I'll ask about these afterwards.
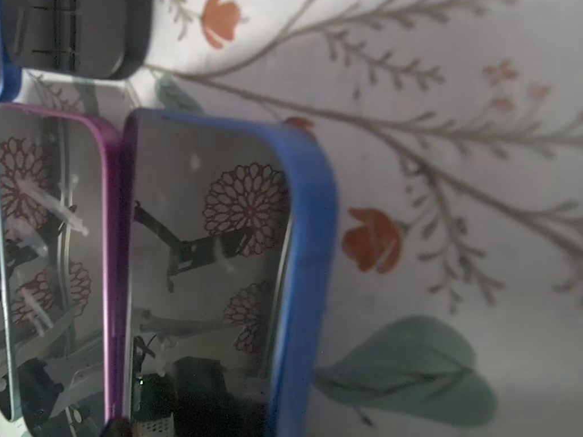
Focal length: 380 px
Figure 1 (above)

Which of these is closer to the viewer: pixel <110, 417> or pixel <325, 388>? pixel <325, 388>
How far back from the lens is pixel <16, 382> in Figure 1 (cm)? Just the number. 15.5
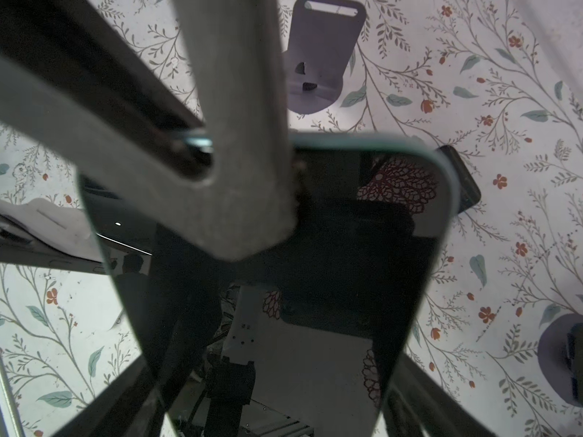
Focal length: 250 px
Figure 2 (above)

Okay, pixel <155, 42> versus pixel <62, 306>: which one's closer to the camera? pixel <62, 306>
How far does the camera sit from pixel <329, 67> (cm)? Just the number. 23.6
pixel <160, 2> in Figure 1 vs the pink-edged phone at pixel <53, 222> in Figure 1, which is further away pink-edged phone at pixel <53, 222> in Figure 1
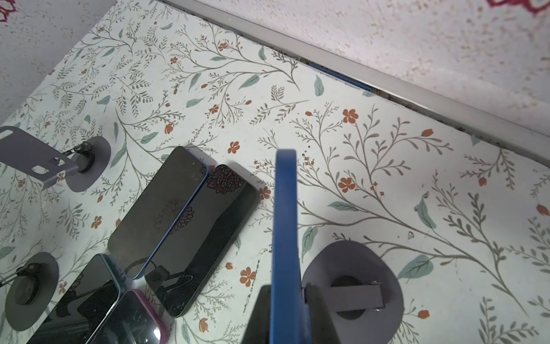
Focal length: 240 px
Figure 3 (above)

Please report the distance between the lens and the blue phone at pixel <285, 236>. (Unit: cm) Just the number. 7.1
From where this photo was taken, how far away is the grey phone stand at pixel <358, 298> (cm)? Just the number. 20.3
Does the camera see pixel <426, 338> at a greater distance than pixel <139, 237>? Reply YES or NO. NO
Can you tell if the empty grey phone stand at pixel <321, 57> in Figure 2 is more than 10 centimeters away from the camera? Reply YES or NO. YES
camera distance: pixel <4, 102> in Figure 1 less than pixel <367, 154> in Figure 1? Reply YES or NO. NO
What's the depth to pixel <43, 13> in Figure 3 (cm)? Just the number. 53.8
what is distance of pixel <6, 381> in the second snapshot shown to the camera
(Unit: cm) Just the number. 22.8
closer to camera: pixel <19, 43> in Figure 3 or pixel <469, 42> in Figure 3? pixel <469, 42> in Figure 3
